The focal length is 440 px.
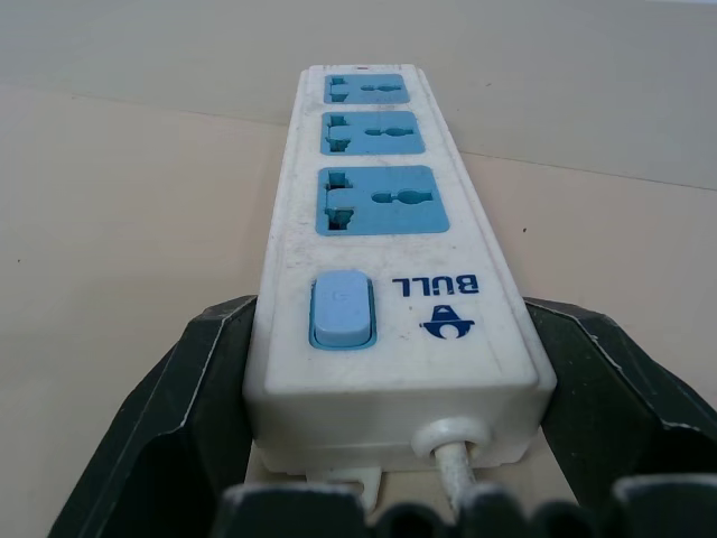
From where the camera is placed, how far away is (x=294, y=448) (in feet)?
0.272

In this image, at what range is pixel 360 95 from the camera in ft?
0.529

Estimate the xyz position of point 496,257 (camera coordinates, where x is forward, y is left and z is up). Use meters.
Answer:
(0.098, -0.032, 0.003)

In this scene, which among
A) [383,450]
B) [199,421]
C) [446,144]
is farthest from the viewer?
[446,144]

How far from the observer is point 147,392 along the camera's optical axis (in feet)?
0.209

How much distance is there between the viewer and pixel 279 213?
11.2 centimetres

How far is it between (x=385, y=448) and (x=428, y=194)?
0.213ft

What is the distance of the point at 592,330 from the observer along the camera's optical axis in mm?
72

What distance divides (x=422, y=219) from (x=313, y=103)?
0.075 meters

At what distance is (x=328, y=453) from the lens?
0.085 meters

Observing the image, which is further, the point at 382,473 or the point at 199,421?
the point at 382,473

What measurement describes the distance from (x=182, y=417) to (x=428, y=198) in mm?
83

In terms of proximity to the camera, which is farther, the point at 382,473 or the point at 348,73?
the point at 348,73

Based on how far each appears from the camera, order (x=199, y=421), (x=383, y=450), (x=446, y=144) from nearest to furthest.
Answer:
(x=199, y=421) → (x=383, y=450) → (x=446, y=144)

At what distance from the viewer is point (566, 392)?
75 mm

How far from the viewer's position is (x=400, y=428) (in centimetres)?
8.0

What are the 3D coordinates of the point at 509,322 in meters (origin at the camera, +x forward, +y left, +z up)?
(0.083, -0.030, -0.010)

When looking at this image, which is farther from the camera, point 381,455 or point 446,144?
point 446,144

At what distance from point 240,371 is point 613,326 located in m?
0.064

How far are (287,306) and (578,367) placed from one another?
5.3 centimetres

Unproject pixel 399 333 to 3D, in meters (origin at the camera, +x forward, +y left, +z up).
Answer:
(0.082, -0.009, -0.012)

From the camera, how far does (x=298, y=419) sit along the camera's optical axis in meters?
0.077

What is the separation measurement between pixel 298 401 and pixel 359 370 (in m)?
0.011
